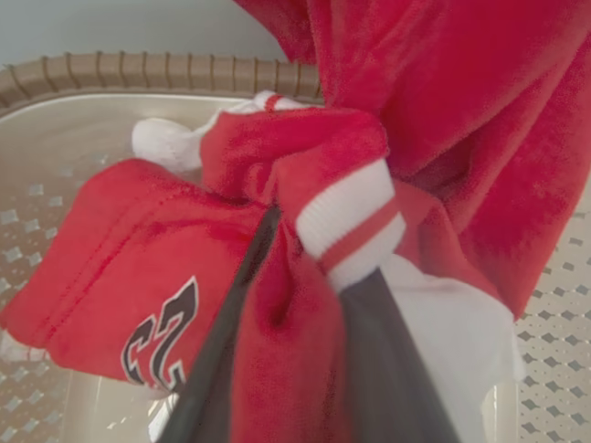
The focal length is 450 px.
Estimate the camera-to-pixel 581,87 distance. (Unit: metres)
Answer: 0.110 metres
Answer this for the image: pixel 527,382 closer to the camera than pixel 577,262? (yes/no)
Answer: no
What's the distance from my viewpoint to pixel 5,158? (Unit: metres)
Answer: 0.156 metres
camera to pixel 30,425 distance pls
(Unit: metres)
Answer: 0.225 metres
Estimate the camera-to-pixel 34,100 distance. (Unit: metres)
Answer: 0.148 metres
